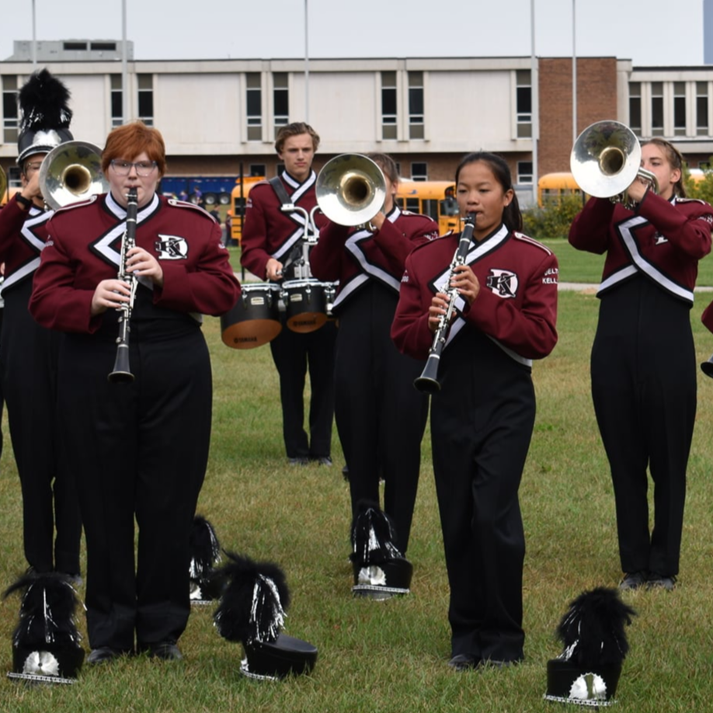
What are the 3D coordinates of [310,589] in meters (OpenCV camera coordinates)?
(-0.22, 1.10, 7.18)

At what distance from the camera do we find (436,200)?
57.2m

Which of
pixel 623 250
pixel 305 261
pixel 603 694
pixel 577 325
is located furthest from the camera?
pixel 577 325

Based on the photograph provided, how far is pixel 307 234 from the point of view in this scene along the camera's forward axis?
394 inches

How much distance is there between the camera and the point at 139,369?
18.3 ft

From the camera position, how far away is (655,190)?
6.84m

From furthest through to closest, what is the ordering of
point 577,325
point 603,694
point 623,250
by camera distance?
point 577,325 > point 623,250 > point 603,694

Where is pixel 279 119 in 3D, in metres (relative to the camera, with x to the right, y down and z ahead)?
(-3.70, -11.45, 73.50)

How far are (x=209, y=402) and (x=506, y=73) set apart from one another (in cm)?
6868

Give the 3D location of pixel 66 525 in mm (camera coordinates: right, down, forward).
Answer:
(-1373, 800, 7188)

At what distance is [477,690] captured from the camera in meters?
5.39

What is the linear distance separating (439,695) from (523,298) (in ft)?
4.89

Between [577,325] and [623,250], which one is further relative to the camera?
[577,325]

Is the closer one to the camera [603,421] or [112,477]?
[112,477]

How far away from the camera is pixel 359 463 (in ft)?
24.9

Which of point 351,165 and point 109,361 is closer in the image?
point 109,361

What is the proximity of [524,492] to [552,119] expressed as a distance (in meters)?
65.8

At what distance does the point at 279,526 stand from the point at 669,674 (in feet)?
11.1

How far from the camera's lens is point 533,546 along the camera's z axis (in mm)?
7984

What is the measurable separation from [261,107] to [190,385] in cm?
6842

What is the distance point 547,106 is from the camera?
73500mm

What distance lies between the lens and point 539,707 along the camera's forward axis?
5.19 m

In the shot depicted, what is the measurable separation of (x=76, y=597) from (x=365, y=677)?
112 centimetres
